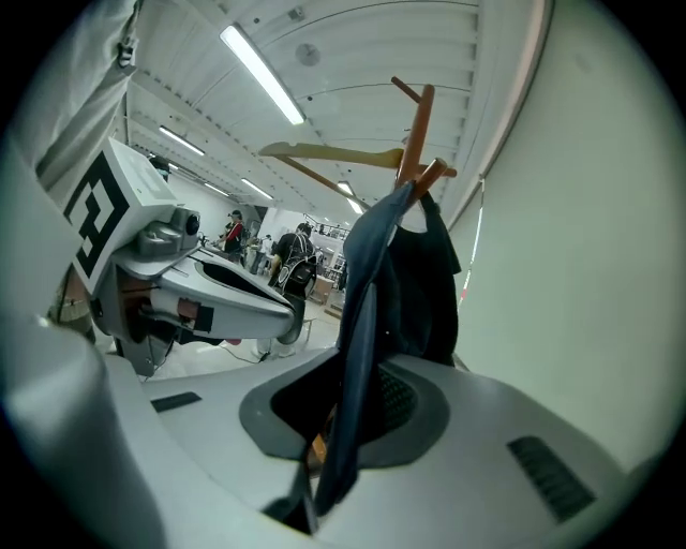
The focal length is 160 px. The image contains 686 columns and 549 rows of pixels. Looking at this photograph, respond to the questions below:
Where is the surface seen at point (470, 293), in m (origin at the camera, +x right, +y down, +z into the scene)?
(1.081, 0.166, 1.205)

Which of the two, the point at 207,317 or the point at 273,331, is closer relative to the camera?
the point at 207,317

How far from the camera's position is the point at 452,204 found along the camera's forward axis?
2.188m

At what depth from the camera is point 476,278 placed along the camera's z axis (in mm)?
1156

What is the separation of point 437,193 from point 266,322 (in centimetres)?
325.1

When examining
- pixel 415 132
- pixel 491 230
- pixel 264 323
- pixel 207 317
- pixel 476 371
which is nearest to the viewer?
pixel 207 317

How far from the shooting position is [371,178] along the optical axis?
9.388 feet

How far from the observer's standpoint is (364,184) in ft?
10.440

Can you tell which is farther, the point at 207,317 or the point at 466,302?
the point at 466,302

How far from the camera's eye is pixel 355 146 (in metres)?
2.105

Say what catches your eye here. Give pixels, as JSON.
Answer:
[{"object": "garment", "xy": [364, 323]}]

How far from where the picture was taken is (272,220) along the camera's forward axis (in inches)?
188.54

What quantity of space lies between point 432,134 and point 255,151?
140.47 inches

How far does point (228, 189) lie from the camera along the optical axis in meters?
4.821

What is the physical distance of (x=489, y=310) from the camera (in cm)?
81.2

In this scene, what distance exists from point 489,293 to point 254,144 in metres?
4.382

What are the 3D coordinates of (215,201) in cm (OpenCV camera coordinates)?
(-472.9, -268.0, 474.2)

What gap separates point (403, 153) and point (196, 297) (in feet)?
1.136
